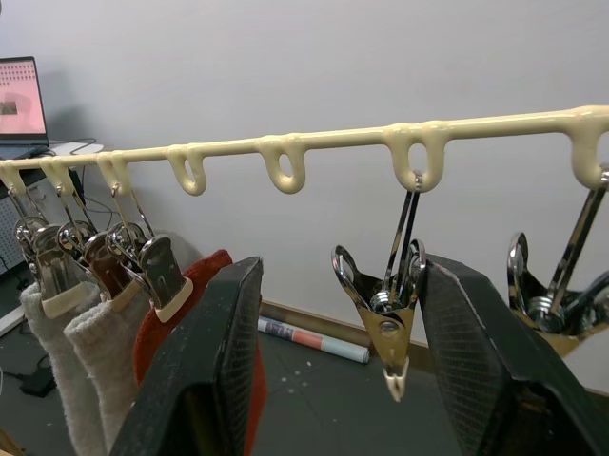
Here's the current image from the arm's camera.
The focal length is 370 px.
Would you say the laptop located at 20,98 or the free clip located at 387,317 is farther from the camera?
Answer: The laptop.
